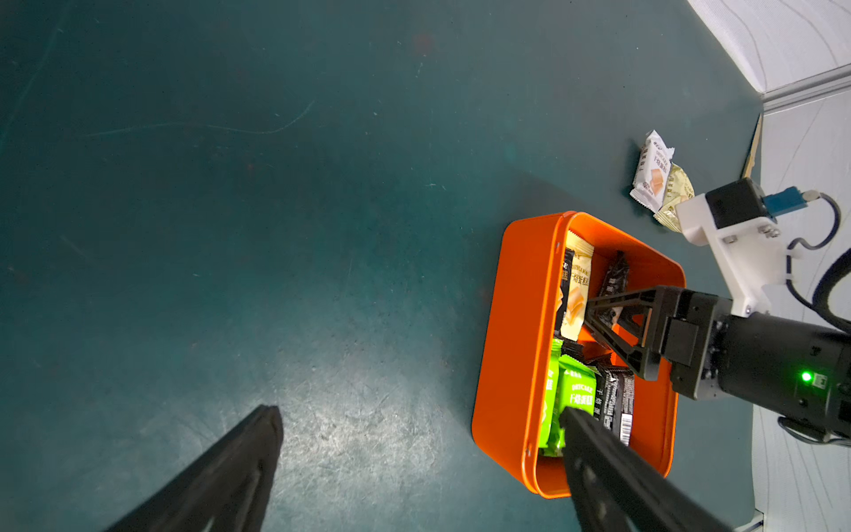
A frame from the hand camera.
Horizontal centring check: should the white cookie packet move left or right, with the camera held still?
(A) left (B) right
(A) left
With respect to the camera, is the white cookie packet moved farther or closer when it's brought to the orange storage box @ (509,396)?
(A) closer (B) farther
(A) closer
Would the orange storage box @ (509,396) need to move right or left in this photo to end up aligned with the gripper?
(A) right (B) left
(B) left
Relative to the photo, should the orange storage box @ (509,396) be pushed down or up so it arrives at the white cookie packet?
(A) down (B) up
(B) up
